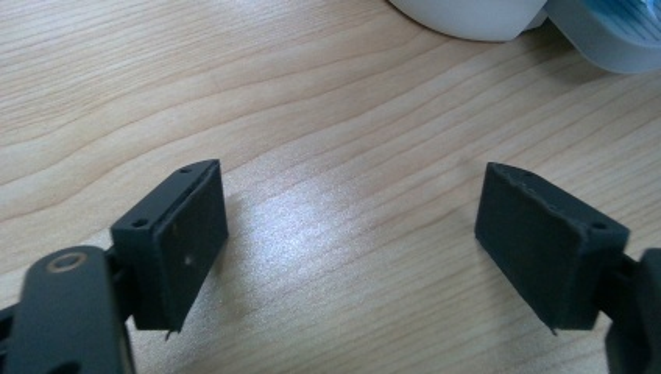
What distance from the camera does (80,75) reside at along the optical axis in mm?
125

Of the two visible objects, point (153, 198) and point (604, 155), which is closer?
point (153, 198)

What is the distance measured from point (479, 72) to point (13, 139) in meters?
0.167

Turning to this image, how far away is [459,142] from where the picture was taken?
0.117 m

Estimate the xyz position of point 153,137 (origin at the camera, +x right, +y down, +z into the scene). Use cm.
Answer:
(-6.0, -1.7, 11.5)

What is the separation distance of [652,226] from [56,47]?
0.219 metres

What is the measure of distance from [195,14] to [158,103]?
45 millimetres

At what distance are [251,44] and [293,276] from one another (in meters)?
0.091

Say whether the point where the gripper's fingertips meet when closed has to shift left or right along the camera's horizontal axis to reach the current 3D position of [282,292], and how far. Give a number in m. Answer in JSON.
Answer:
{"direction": "left", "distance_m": 0.018}

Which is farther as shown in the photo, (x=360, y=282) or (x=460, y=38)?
(x=460, y=38)

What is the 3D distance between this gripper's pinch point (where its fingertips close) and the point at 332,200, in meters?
0.010

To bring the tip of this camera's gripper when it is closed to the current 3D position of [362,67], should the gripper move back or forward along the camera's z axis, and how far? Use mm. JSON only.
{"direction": "forward", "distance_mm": 21}

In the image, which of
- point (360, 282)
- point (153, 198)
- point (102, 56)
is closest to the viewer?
point (153, 198)

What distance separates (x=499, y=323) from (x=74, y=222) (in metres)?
0.129

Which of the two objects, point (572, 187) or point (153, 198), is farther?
point (572, 187)

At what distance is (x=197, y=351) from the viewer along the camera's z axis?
90 millimetres

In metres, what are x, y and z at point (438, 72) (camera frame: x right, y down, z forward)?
(0.041, -0.044, 0.129)

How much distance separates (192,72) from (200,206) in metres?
0.071

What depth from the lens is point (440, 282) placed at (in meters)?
0.099

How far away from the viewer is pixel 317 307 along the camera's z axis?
0.095 metres

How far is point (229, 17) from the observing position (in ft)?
0.451

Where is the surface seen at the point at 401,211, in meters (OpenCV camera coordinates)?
(0.022, 0.008, 0.107)

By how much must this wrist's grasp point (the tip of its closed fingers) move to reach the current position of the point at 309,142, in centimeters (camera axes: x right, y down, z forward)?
(-1.2, -1.1, 0.8)

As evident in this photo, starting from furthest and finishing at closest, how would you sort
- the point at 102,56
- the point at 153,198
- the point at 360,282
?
1. the point at 102,56
2. the point at 360,282
3. the point at 153,198

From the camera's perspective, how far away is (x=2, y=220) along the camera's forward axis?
0.336ft

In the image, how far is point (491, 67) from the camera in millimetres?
130

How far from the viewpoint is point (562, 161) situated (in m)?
0.115
